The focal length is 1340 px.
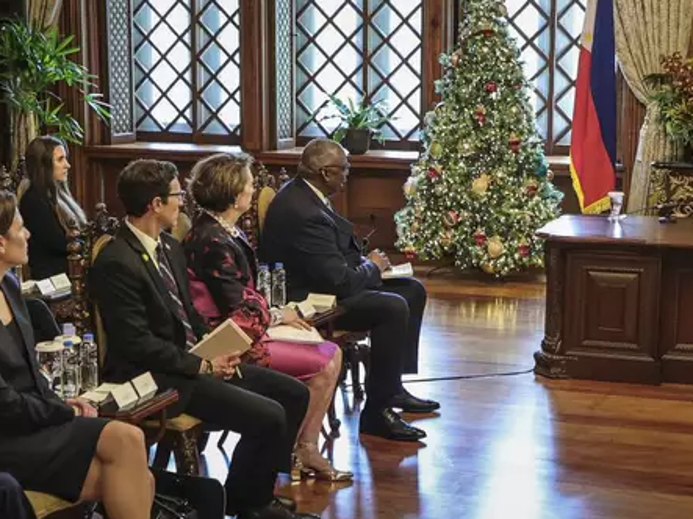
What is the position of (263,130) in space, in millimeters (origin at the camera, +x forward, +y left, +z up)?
(10787, 665, 1036)

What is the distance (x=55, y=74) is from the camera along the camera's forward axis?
10381 millimetres

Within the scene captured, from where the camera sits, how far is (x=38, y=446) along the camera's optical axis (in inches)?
144

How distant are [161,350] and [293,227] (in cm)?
139

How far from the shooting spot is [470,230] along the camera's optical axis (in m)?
9.42

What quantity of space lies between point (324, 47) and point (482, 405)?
539 centimetres

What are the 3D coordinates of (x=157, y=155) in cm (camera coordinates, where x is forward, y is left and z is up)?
(1096, 154, 85)

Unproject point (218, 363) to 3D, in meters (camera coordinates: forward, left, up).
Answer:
(4.43, 0.42, -0.34)

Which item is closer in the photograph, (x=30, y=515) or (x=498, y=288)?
(x=30, y=515)

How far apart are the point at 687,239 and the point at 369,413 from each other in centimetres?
188

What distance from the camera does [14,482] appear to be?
11.1 feet

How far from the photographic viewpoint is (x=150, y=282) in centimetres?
428

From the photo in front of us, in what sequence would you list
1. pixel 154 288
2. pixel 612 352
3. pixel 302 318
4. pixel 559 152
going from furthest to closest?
pixel 559 152 → pixel 612 352 → pixel 302 318 → pixel 154 288

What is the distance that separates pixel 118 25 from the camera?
1125cm

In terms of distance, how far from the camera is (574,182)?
9.01 m

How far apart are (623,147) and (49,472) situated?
6.86 meters

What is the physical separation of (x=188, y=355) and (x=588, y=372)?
2.93 metres

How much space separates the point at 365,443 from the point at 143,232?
173 centimetres

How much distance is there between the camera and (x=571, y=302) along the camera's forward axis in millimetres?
6682

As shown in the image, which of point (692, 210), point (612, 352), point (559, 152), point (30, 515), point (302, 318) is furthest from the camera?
point (559, 152)

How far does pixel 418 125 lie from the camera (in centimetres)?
1069

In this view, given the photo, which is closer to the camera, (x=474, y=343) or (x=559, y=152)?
(x=474, y=343)

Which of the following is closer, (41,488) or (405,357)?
(41,488)
